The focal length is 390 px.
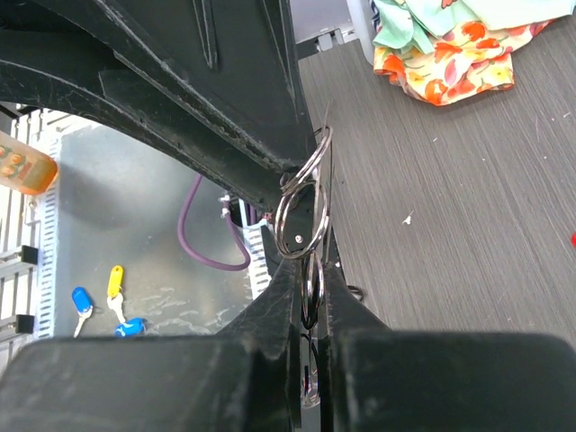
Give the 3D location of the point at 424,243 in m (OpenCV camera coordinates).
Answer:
(0.174, 0.035, 0.483)

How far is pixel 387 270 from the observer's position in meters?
0.488

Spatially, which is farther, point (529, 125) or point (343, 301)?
point (529, 125)

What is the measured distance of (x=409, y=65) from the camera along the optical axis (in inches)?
20.30

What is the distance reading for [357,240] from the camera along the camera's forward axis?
0.514 m

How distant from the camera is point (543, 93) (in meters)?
0.492

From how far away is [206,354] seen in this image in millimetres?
33

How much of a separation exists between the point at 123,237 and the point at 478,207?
533 mm

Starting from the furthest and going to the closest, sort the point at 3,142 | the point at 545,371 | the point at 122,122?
1. the point at 3,142
2. the point at 122,122
3. the point at 545,371

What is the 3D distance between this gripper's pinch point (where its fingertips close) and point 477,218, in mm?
394

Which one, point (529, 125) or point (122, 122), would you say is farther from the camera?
point (529, 125)

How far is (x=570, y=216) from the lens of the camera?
434 millimetres

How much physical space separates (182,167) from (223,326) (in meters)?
0.270

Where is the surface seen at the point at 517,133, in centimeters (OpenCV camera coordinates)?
(30.1, -10.8, 48.7)

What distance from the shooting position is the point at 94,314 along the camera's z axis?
2.015ft

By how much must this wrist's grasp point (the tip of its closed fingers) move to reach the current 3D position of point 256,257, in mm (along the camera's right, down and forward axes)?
(-52, 39, 404)

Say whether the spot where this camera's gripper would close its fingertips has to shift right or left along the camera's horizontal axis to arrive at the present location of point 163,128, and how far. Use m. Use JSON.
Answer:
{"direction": "left", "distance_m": 0.048}

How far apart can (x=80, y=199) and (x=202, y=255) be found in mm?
275

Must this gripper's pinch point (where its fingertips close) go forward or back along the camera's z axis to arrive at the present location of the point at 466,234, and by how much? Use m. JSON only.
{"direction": "forward", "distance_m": 0.320}

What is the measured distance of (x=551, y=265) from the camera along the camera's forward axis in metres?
0.425

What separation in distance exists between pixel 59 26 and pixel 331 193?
0.437 meters

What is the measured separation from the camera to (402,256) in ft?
1.597

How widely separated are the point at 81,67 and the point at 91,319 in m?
0.575

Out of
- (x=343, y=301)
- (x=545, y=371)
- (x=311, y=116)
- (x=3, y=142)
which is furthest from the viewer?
(x=3, y=142)

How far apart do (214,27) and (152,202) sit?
1.896 feet

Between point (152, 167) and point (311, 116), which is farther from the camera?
point (152, 167)

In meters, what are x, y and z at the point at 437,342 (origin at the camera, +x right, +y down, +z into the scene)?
(0.013, 0.011, 0.033)
